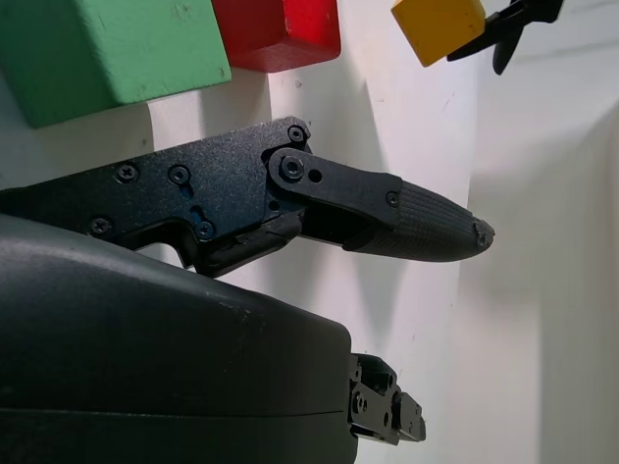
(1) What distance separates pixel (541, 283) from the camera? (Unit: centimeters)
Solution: 58.9 centimeters
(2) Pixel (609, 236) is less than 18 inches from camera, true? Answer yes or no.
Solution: no
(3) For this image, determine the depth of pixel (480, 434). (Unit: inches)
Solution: 21.9 inches
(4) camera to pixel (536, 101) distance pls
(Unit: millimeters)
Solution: 691 millimeters
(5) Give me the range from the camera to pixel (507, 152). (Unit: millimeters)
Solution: 682 millimeters
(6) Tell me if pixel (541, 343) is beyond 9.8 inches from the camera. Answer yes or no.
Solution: yes
